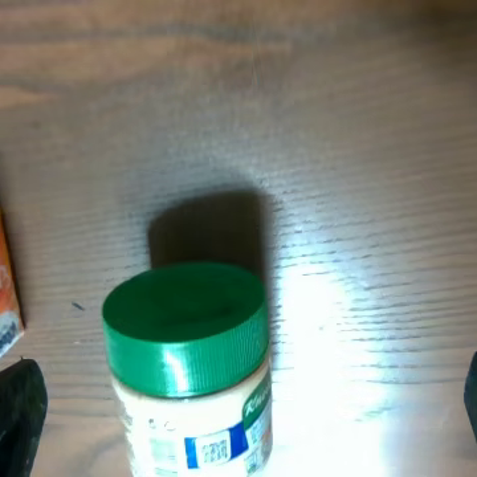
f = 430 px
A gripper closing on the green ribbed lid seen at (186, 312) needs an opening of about 2.3in.
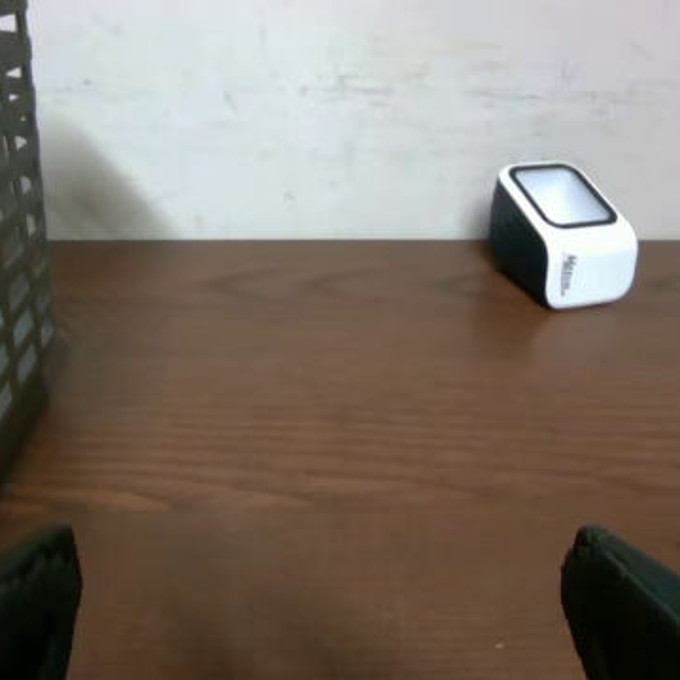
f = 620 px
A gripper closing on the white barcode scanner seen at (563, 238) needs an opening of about 4.7in.
